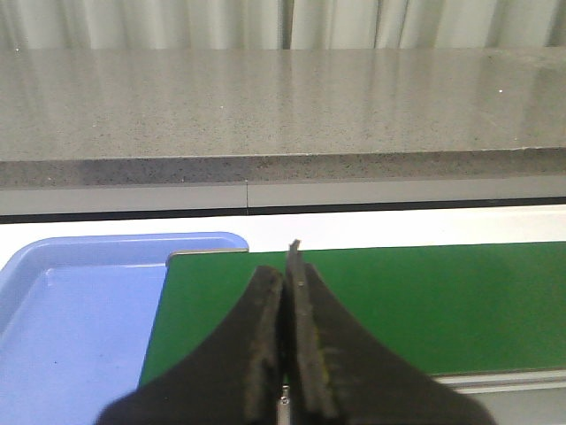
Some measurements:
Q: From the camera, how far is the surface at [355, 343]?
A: 7.6 centimeters
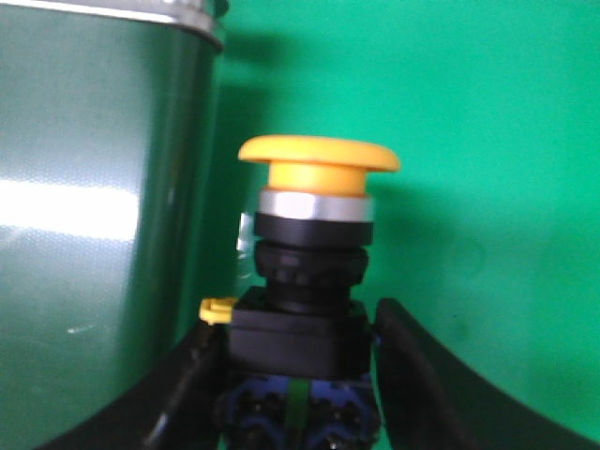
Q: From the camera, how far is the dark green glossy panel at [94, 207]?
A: 12.0 centimeters
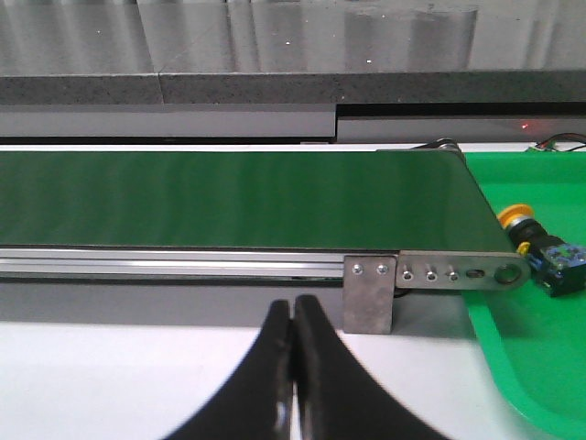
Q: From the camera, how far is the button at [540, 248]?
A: 34.7 centimeters
